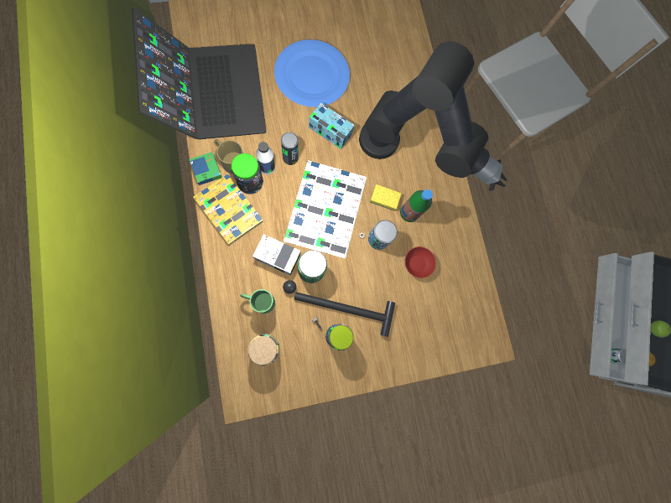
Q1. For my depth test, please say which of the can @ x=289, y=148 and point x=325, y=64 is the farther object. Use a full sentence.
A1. Out of the can @ x=289, y=148 and point x=325, y=64, the one further from the camera is point x=325, y=64.

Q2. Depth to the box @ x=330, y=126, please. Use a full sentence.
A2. The camera sees the box @ x=330, y=126 at a depth of 4.1 feet.

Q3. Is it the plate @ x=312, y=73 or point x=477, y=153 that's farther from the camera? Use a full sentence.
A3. When the plate @ x=312, y=73 and point x=477, y=153 are compared by camera distance, the farther is the plate @ x=312, y=73.

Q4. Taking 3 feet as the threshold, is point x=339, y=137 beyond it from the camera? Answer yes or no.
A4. yes

